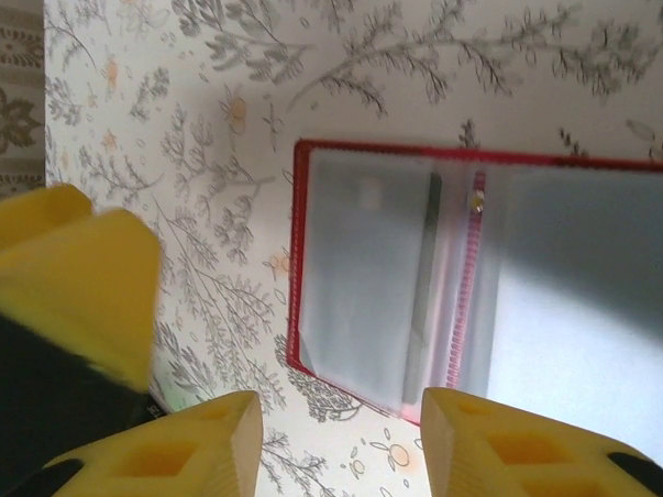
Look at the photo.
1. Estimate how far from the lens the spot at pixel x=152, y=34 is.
25.2 cm.
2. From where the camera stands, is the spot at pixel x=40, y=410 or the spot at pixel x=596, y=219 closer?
The spot at pixel x=40, y=410.
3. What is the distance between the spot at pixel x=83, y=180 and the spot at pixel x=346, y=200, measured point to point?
27.3 cm.
